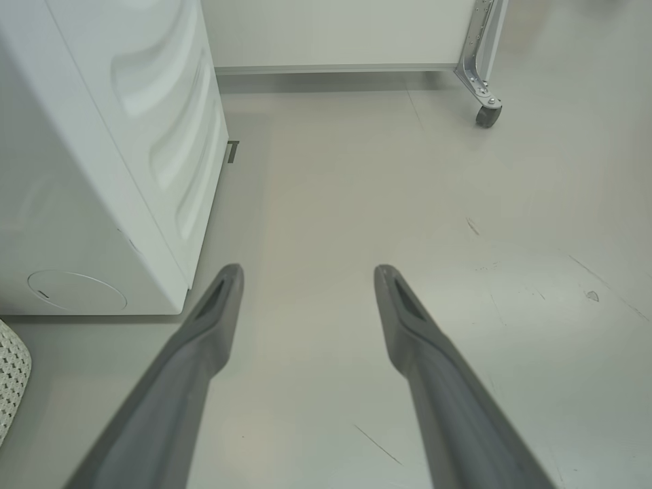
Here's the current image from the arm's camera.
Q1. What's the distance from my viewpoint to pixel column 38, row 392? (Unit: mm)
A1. around 373 mm

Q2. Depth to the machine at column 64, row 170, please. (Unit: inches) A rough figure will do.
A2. around 9 in

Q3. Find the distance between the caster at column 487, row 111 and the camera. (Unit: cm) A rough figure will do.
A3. around 78 cm

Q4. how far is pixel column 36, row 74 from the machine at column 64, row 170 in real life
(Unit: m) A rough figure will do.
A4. around 0.07 m

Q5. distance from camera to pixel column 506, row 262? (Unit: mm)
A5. around 558 mm

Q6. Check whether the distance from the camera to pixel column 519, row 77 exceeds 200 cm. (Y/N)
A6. N

